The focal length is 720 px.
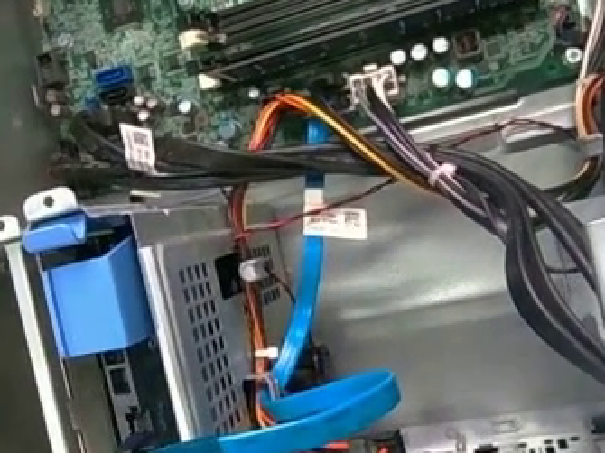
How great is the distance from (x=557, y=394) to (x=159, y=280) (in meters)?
0.202

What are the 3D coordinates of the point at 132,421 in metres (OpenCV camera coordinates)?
(-0.049, 0.057, 0.205)

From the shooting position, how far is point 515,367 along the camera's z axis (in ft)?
1.077

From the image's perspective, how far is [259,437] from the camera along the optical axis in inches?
6.45

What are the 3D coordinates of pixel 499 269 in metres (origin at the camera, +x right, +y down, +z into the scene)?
(0.088, 0.020, 0.328)

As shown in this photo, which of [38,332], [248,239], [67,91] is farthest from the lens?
[67,91]

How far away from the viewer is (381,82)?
289 mm

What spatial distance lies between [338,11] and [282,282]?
121 millimetres

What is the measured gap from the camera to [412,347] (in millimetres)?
340

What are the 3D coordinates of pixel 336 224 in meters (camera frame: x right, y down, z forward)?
(0.013, -0.001, 0.281)

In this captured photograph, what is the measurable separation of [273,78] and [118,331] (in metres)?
0.161

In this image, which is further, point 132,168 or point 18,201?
point 18,201

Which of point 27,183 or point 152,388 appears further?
point 27,183

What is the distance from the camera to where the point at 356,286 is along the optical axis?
34.5cm

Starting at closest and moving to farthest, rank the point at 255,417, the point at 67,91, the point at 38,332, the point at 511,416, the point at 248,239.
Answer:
1. the point at 38,332
2. the point at 255,417
3. the point at 248,239
4. the point at 511,416
5. the point at 67,91

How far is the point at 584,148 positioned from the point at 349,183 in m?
0.090

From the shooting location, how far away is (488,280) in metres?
0.329

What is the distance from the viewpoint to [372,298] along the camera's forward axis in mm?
343

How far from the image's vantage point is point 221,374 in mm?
242

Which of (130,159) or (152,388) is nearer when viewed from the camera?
(152,388)

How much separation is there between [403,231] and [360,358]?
6.4 cm

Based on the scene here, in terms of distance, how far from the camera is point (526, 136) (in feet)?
1.016

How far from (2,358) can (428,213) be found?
196 mm
